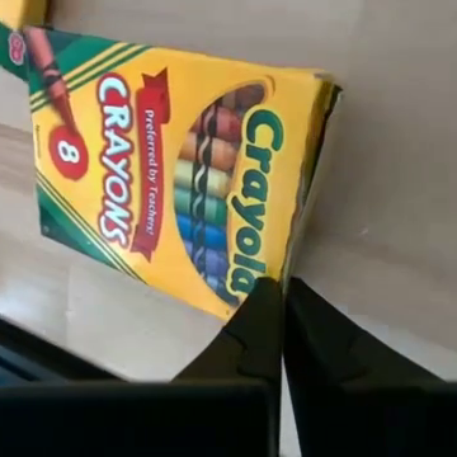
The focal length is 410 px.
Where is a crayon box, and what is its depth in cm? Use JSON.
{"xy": [179, 133], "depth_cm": 10.5}
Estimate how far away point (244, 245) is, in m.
0.106
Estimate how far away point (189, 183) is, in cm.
10.8
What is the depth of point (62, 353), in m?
0.184
